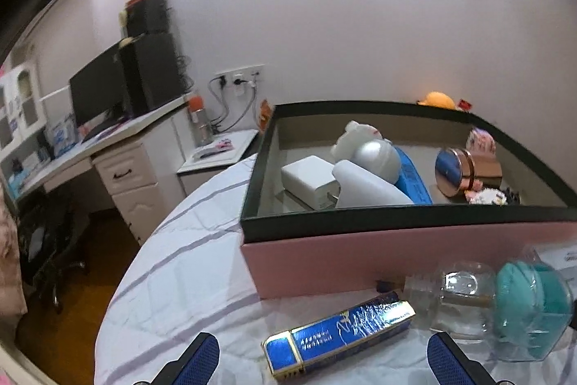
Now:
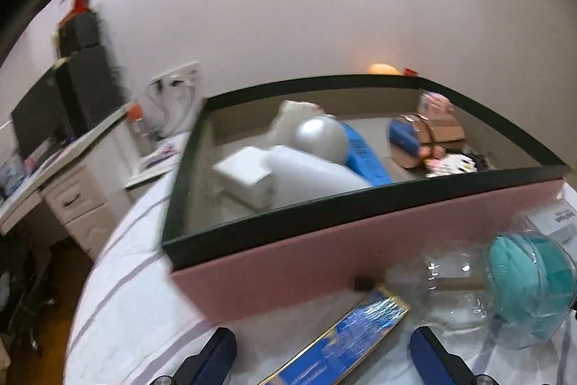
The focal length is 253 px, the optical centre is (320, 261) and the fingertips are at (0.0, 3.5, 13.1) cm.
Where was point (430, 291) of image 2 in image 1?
[438, 302]
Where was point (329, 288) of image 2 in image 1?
[359, 285]
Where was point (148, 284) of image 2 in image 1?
[206, 255]
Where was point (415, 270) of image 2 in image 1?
[430, 281]
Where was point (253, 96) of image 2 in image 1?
[317, 111]
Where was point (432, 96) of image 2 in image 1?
[479, 133]
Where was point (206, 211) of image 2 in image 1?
[270, 203]
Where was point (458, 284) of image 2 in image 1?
[465, 299]
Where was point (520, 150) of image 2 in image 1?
[551, 192]
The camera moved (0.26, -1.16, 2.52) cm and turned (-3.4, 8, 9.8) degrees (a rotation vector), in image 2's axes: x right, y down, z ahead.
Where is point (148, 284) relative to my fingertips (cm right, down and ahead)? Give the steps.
Same point in image 1: (206, 255)
Lens distortion: too large to triangulate
Depth ~ 13.3 cm
Right of the camera ~ -10.9 cm
Down from the camera ~ 1.4 cm
From the fingertips = (right, down, depth) - fingertips = (-10.9, 1.4, 13.3) - (0.0, 3.5, 13.1) = (-10.9, -2.1, 0.2) cm
Between the fingers? no
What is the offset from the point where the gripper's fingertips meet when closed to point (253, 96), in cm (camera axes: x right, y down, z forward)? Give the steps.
Same point in image 1: (317, 111)
Lens distortion: too large to triangulate
Depth ~ 22.9 cm
Right of the camera ~ -7.5 cm
Down from the camera ~ -18.2 cm
From the fingertips = (right, down, depth) - fingertips = (-7.5, -18.2, 22.9) - (0.0, 3.5, 13.1) = (-7.5, -21.7, 9.8) cm
Between the fingers? no
